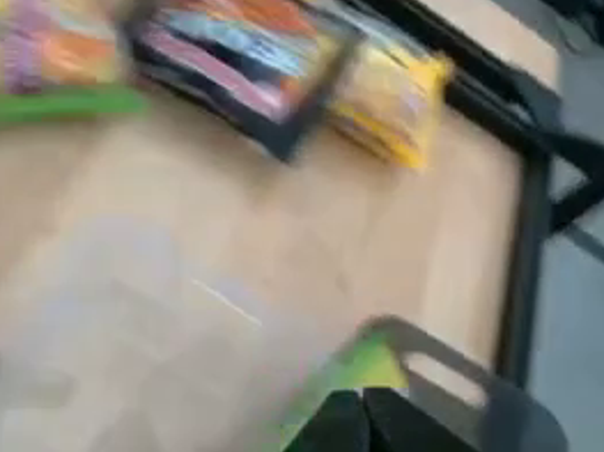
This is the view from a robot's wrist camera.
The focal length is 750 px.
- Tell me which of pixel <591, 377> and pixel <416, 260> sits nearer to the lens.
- pixel <416, 260>
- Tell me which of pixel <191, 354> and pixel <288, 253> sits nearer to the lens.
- pixel <191, 354>
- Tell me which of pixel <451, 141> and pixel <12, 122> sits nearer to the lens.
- pixel <12, 122>
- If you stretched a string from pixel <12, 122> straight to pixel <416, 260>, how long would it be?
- 28.1 centimetres
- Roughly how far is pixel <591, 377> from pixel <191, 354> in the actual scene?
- 169.3 centimetres
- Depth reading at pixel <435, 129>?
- 62.1 centimetres
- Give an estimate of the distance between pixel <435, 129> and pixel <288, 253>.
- 20.8 centimetres
